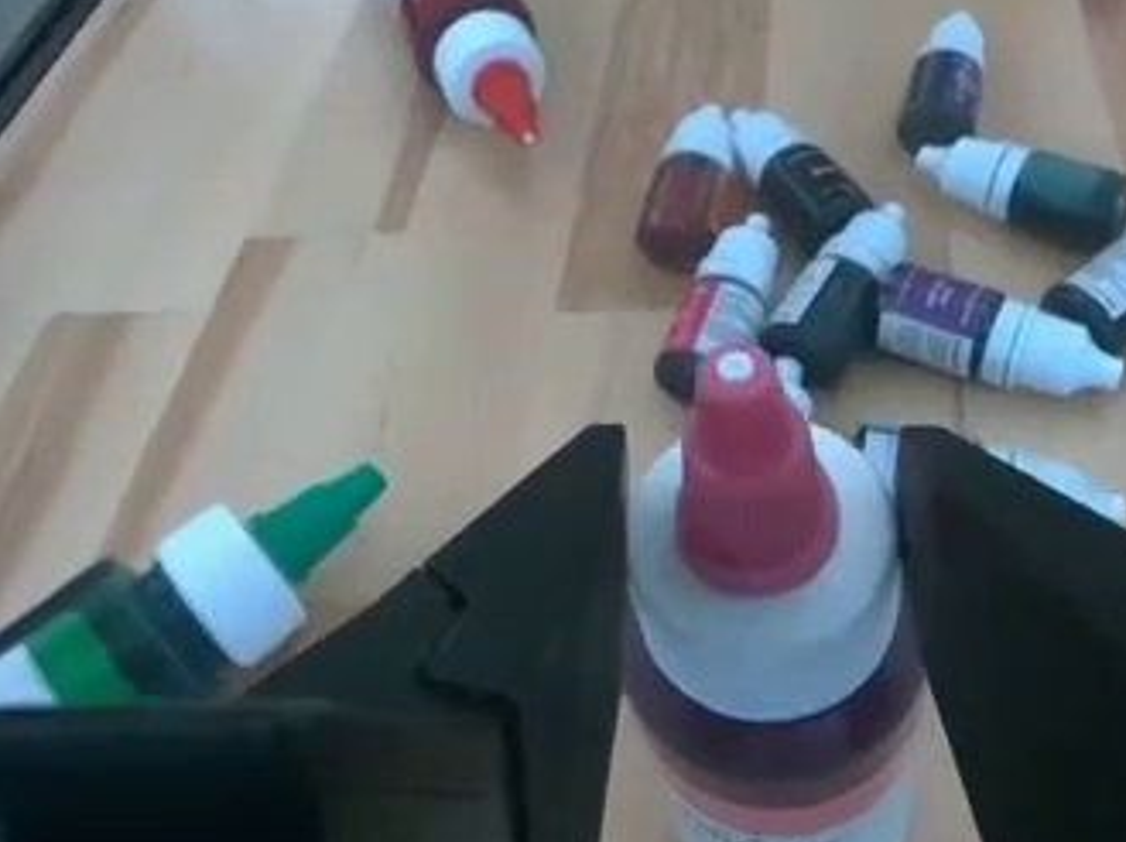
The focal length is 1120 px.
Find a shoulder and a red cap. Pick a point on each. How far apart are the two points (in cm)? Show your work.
Shoulder: pixel (672, 597), depth ≈ 11.1 cm
Red cap: pixel (751, 580), depth ≈ 10.7 cm
Gap across the image ≈ 0.8 cm
Depth gap = 11.1 - 10.7 = 0.4 cm
Total distance = sqrt(gap across the image^2 + depth gap^2) = sqrt(0.8^2 + 0.4^2) = 0.9 cm
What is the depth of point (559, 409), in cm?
24.0
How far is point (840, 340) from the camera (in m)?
0.226
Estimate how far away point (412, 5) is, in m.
0.303
